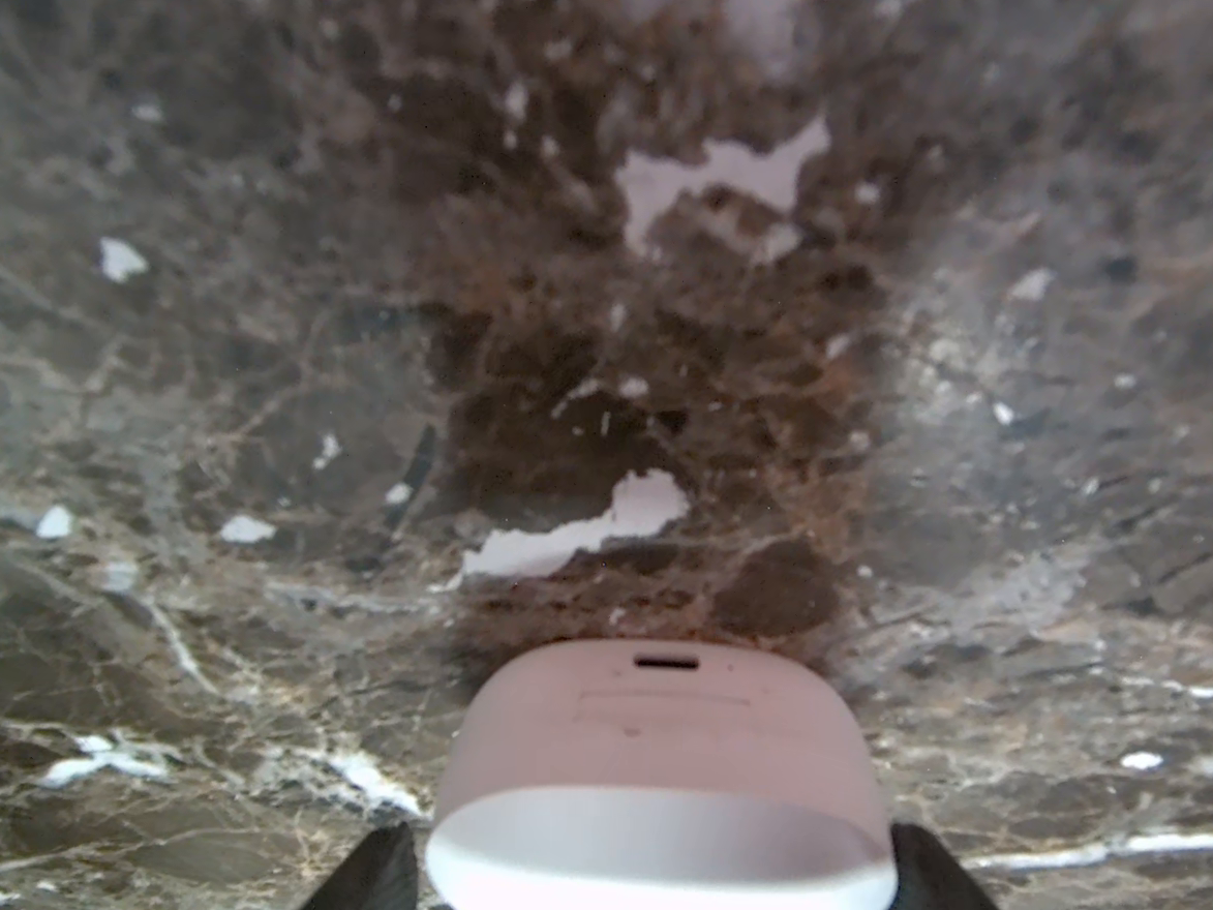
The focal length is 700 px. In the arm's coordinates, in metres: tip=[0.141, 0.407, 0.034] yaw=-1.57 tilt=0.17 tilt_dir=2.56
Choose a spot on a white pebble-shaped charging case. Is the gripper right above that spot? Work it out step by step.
White pebble-shaped charging case: at (661, 791)
Where the gripper would land: (633, 864)
Offset right in the picture: about 0.004 m
Offset up in the picture: about 0.024 m
Picture right, in the arm's axes = (cos(yaw), sin(yaw)) = (cos(-1.57), sin(-1.57)) = (0.001, -1.000)
Picture up, in the arm's axes = (-sin(yaw), cos(yaw)) = (1.000, 0.001)
Move = offset right * picture right + offset up * picture up = 0.004 * (0.001, -1.000) + 0.024 * (1.000, 0.001) = (0.024, -0.004) m
Goal = tip + move = (0.141, 0.407) + (0.024, -0.004) = (0.165, 0.403) m
Distance to move = sqrt(0.024^2 + (-0.004)^2) = 0.024 m
Lined up (within 0.02 m)? 0.024 >= 0.02, so no
